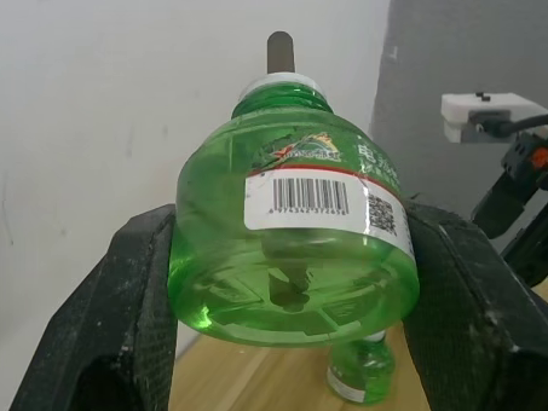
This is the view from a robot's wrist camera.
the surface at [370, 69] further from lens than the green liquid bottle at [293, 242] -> Yes.
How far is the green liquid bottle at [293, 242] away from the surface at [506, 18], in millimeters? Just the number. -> 606
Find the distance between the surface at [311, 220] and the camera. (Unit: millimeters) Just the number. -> 71
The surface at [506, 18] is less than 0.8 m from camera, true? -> Yes.
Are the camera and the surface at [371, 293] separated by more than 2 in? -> Yes.
